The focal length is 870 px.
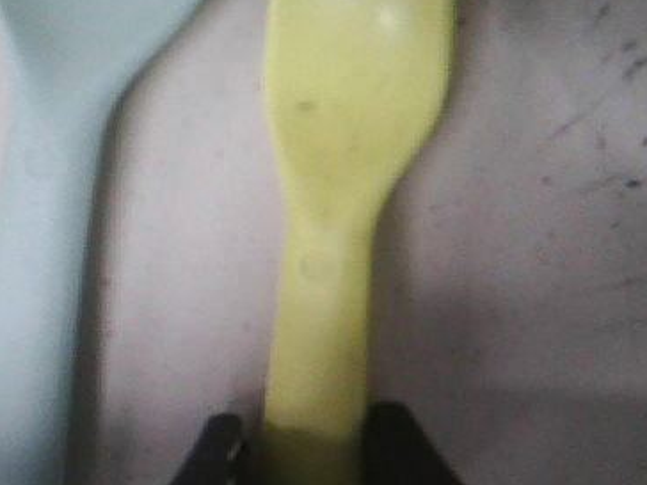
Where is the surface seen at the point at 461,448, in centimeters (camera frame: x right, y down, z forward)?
(1.9, 2.8, 12.0)

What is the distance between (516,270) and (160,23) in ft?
0.183

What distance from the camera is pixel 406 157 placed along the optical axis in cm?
10.7

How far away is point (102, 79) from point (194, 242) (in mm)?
25

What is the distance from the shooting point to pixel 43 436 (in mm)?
113

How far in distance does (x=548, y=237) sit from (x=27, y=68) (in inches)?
2.76

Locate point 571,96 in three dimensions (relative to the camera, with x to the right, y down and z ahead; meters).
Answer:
(0.032, -0.019, 0.114)

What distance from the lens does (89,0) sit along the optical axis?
0.107 m

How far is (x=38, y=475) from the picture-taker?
4.48 inches

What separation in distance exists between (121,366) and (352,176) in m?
0.041

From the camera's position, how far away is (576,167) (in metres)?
0.116

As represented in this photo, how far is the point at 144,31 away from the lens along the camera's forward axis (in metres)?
0.108

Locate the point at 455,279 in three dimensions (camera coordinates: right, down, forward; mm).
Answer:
(18, 5, 117)

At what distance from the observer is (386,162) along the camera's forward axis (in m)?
0.107

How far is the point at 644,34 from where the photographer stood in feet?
0.363

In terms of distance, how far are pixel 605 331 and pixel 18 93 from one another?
0.082 meters

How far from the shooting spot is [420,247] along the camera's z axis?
116 millimetres

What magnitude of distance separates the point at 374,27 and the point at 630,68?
3.4 cm
